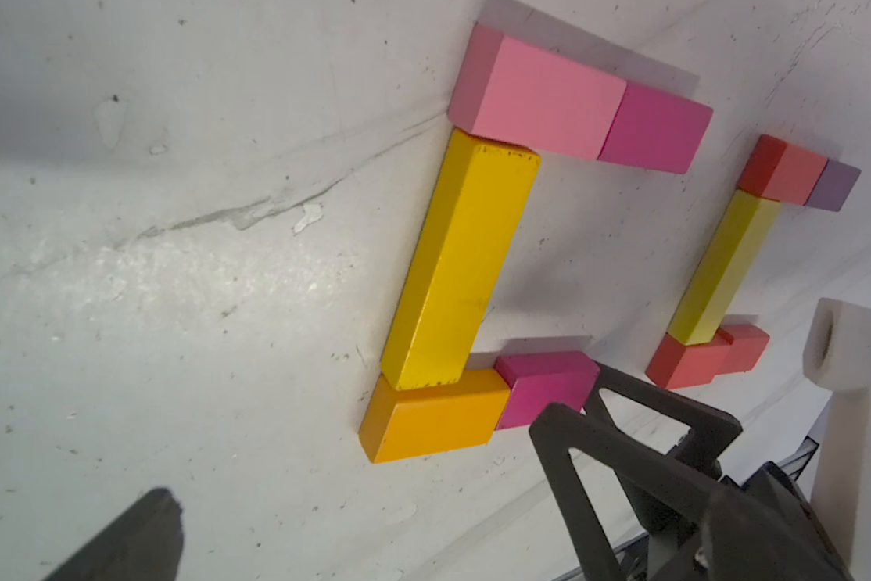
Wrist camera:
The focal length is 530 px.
Q1. Relative to where the hand is now, is the purple block near (835, 185) left or right? Return JSON.
A1. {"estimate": "right"}

Q2. Does the TCP fall short of the purple block near (835, 185) after 10 cm along its heading? Return JSON.
A2. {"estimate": true}

